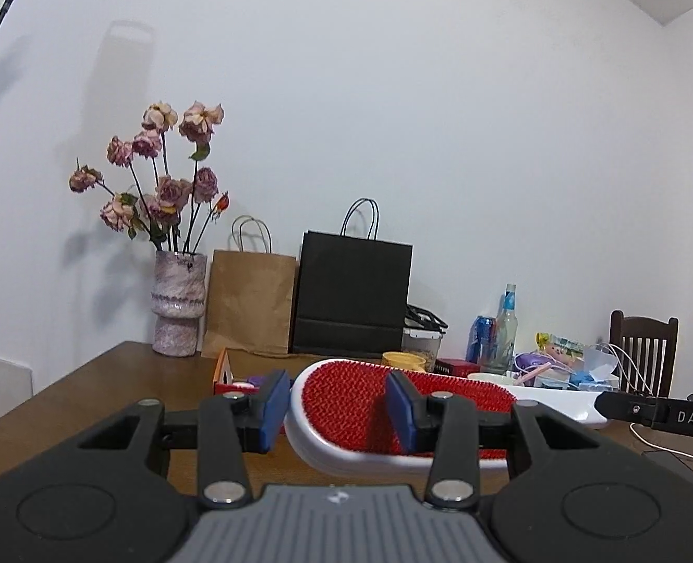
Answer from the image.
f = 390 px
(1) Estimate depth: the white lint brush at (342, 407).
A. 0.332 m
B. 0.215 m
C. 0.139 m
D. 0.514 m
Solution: C. 0.139 m
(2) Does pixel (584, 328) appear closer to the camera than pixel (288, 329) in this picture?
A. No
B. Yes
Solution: A. No
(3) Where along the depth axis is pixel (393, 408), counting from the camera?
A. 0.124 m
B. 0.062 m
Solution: A. 0.124 m
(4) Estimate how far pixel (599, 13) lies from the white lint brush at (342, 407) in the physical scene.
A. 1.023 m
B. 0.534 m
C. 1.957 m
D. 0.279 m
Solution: C. 1.957 m
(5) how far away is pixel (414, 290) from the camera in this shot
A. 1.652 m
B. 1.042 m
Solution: B. 1.042 m
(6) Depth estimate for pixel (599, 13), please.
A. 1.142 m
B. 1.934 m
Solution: A. 1.142 m
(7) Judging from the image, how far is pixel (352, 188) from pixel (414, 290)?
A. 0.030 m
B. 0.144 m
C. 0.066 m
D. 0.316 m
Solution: D. 0.316 m
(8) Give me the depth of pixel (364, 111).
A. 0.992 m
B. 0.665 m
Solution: A. 0.992 m
